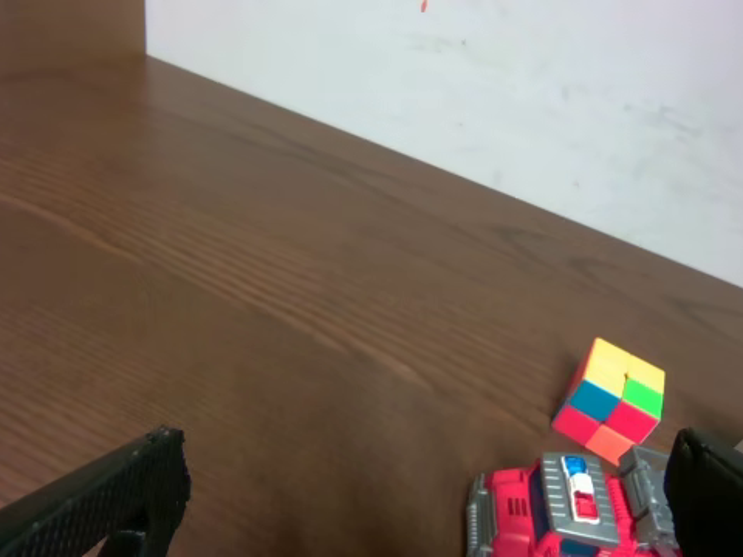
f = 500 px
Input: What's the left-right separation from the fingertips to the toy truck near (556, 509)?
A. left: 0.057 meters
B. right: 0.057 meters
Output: B
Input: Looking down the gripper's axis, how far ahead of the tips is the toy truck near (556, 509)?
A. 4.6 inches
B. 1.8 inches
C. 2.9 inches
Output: C
